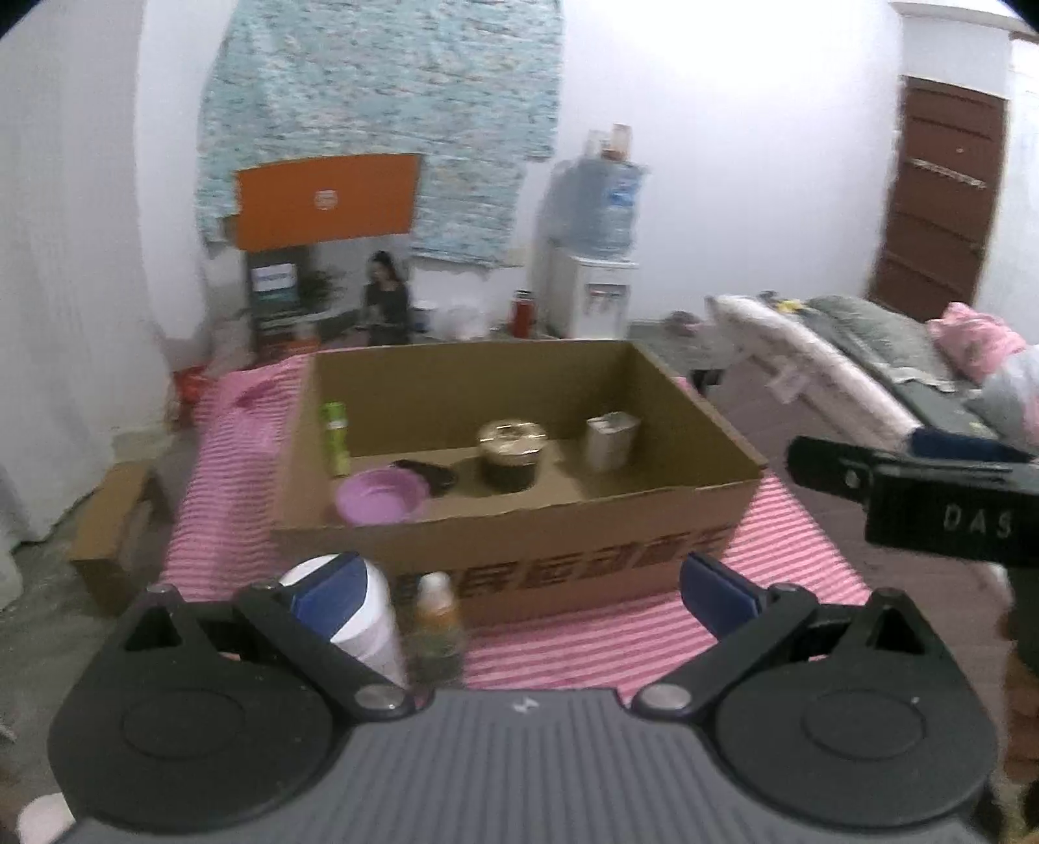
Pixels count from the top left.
Which is at less depth: the open cardboard box at pixel (572, 539) or the small cardboard box at pixel (117, 533)?
[A] the open cardboard box
[B] the small cardboard box
[A] the open cardboard box
Say which is nearer to the lens: the pink checked tablecloth at pixel (585, 650) or the purple bowl at pixel (384, 497).
[A] the pink checked tablecloth
[B] the purple bowl
[A] the pink checked tablecloth
which one is more distant the small orange-capped bottle at pixel (437, 624) or the gold-lidded jar at pixel (512, 455)
[A] the small orange-capped bottle
[B] the gold-lidded jar
[B] the gold-lidded jar
Which is nearest the camera out of the silver flask at pixel (609, 440) and the orange printed carton at pixel (325, 260)?
[A] the silver flask
[B] the orange printed carton
[A] the silver flask
What's farther from the viewpoint: the red flask at pixel (521, 312) or the green tube at pixel (335, 429)?
[A] the green tube
[B] the red flask
[B] the red flask
